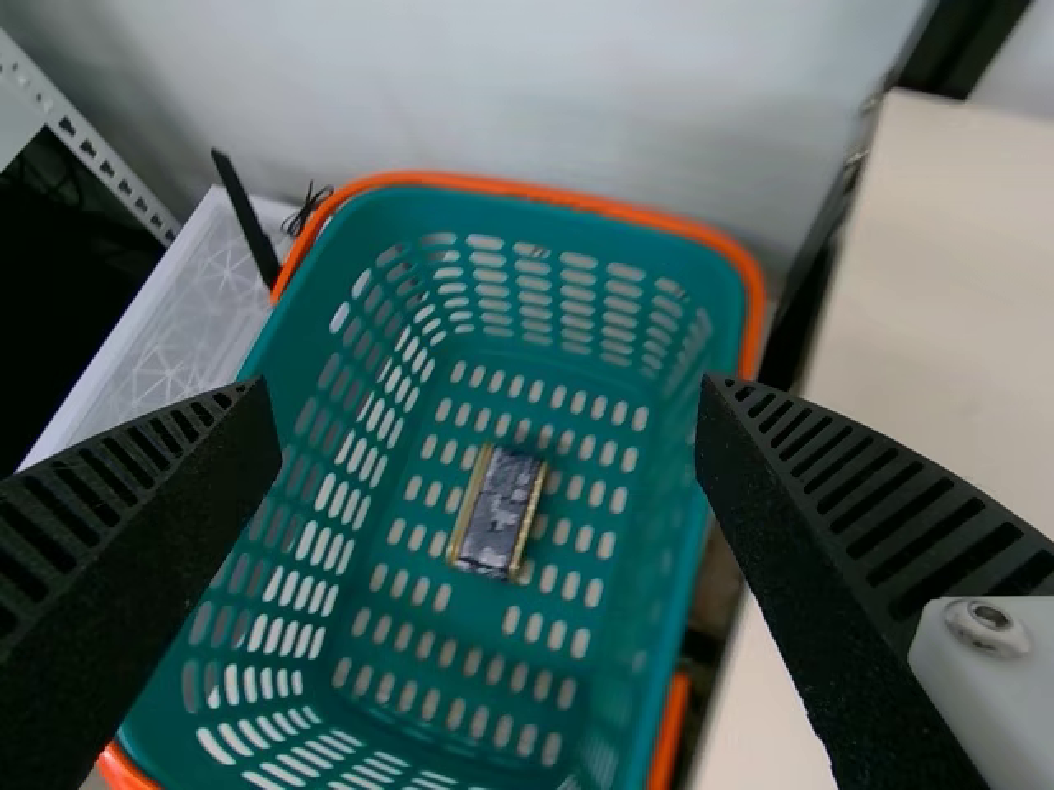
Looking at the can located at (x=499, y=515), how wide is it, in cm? 5.2
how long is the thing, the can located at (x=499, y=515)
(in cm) 9.1
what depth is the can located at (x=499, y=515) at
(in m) 0.468
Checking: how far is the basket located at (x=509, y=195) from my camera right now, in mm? 425
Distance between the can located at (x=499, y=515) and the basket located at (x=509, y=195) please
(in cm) 22.5
